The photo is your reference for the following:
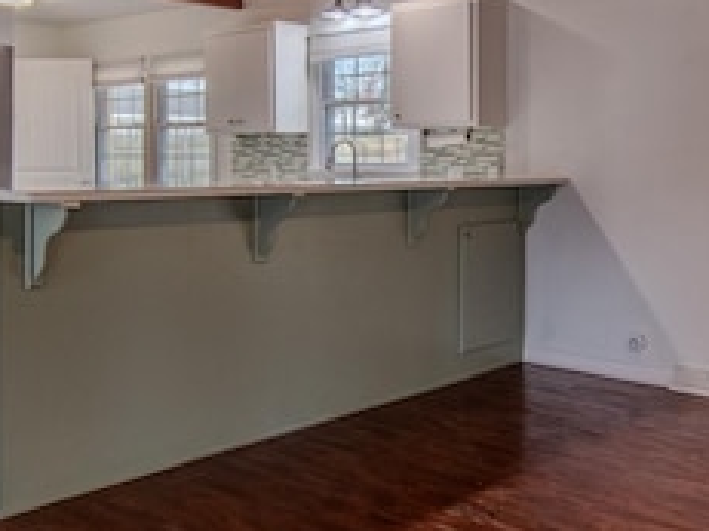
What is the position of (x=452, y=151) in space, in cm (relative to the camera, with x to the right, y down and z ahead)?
(62, -70, 626)

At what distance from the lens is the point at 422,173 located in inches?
251

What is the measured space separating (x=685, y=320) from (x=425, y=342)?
1393 mm

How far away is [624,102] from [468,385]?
175 cm

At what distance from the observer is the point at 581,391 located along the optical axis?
5.23 meters

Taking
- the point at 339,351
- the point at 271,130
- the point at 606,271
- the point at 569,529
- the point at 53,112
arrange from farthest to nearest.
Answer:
the point at 53,112, the point at 271,130, the point at 606,271, the point at 339,351, the point at 569,529

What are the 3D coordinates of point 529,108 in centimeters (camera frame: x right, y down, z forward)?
(102, -91, 585)

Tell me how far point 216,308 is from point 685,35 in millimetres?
2877

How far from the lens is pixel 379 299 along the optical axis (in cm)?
488

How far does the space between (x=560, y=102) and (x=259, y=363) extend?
2522 mm

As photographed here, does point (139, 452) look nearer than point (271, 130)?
Yes

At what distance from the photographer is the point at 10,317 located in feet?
11.0

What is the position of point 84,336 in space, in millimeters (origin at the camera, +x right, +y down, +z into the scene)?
(-948, 250, 3566)

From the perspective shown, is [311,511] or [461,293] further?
[461,293]

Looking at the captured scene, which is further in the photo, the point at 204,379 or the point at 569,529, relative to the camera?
the point at 204,379

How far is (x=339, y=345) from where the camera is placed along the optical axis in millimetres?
4668

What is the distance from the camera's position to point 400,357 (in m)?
5.02

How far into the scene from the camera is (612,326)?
557 centimetres

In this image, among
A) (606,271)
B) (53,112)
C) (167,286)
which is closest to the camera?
(167,286)

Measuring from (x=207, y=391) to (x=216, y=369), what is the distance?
0.09m

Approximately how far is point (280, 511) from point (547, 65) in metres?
3.33

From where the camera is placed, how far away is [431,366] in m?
5.23

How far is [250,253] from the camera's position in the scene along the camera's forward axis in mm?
4187
